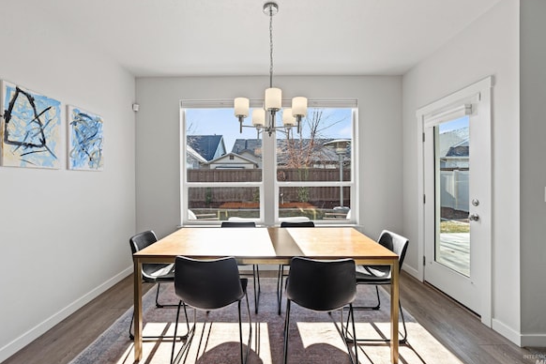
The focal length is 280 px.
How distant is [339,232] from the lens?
2.78 metres

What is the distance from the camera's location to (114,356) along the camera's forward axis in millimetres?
2065

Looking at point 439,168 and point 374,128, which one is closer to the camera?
point 439,168

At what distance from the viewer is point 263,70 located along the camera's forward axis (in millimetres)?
3726

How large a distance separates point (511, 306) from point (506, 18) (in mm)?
2343

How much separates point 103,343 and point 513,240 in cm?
336

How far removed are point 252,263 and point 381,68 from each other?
3.14 meters

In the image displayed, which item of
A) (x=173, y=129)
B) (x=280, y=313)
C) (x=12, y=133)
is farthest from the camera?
(x=173, y=129)

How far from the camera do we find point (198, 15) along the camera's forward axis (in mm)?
2447

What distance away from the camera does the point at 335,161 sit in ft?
13.5

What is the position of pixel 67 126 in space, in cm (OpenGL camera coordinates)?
(-200, 54, -265)

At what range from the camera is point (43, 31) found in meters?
2.36

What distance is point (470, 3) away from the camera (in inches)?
93.2

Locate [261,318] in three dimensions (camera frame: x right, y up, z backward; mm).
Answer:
(-111, -1270, -2613)

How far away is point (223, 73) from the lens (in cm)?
381

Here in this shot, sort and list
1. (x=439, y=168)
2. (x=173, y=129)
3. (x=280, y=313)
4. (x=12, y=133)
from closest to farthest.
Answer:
(x=12, y=133) → (x=280, y=313) → (x=439, y=168) → (x=173, y=129)

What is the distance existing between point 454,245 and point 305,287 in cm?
213

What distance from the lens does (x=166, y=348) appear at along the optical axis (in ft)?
7.08

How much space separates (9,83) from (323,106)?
333 centimetres

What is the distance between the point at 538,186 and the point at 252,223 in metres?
2.58

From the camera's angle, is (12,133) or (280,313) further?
(280,313)

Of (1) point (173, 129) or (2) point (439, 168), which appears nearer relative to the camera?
(2) point (439, 168)

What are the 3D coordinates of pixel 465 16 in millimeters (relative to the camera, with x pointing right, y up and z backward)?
(1770, 1523, -2557)
